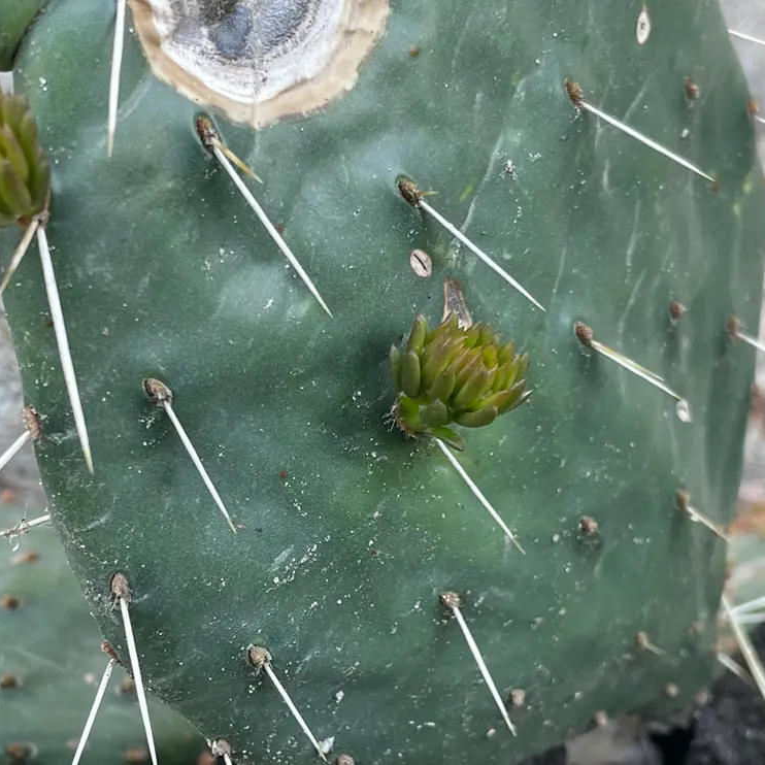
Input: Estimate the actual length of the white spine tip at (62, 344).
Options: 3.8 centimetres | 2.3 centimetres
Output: 3.8 centimetres
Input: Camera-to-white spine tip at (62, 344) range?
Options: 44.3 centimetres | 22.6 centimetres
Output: 22.6 centimetres
